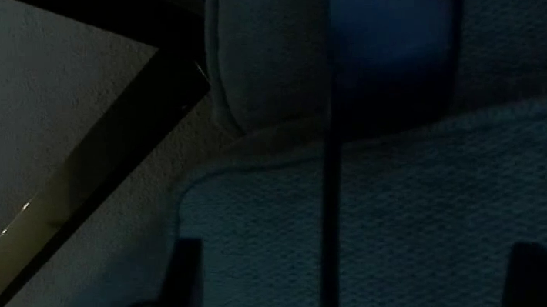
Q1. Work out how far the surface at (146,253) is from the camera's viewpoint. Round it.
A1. about 0.85 m

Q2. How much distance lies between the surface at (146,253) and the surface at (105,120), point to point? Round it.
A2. about 0.21 m

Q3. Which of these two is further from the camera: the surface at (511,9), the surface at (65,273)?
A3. the surface at (65,273)

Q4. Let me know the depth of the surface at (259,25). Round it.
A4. about 0.28 m

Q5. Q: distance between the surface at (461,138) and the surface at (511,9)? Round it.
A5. about 0.06 m

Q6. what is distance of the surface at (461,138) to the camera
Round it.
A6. about 0.20 m

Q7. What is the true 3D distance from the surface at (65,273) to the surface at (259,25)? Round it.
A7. about 0.80 m

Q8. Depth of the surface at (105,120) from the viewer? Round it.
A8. about 0.79 m

